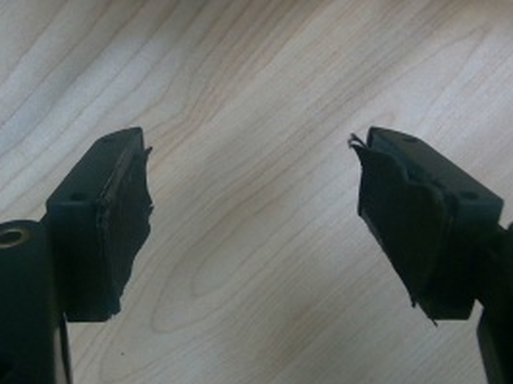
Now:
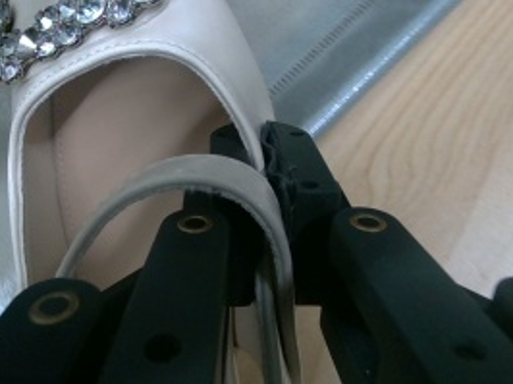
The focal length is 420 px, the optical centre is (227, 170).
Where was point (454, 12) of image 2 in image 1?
out of view
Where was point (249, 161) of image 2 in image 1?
out of view
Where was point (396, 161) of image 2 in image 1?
out of view
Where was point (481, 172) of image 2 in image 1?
out of view
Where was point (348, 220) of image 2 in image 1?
on the gripper
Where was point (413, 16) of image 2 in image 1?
out of view
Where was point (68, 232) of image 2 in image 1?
out of view
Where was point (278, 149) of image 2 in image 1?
on the gripper
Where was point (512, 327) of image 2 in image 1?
on the gripper
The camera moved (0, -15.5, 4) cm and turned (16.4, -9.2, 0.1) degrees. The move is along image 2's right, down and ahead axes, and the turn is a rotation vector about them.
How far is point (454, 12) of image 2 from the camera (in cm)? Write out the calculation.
In image 1: out of view, so can't triangulate
Estimated depth ≈ 17.1 cm
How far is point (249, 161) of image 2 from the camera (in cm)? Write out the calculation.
In image 1: out of view, so can't triangulate
Estimated depth ≈ 10.2 cm
